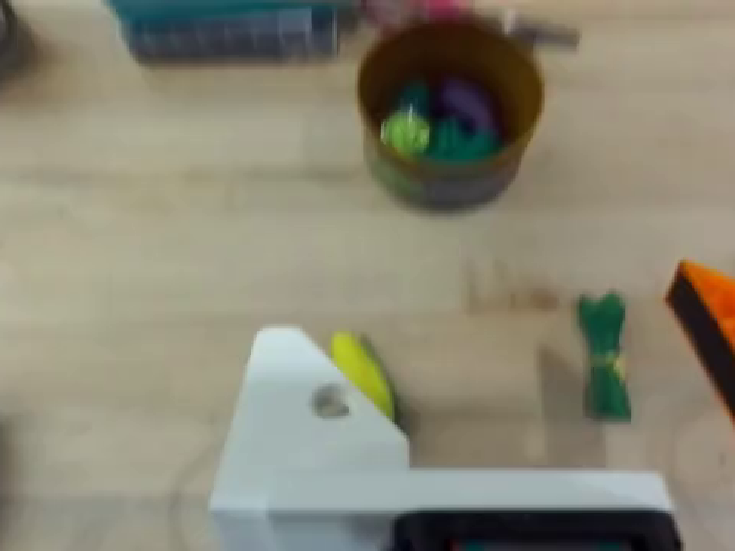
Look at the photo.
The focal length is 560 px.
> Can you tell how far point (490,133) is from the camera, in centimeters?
about 47.1 centimeters
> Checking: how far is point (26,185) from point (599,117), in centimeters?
about 53.3 centimeters
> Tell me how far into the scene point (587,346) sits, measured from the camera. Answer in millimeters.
about 437 millimeters
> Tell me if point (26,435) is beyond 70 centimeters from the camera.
no
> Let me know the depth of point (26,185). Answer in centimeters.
about 52.5 centimeters
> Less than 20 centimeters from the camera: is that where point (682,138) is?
no
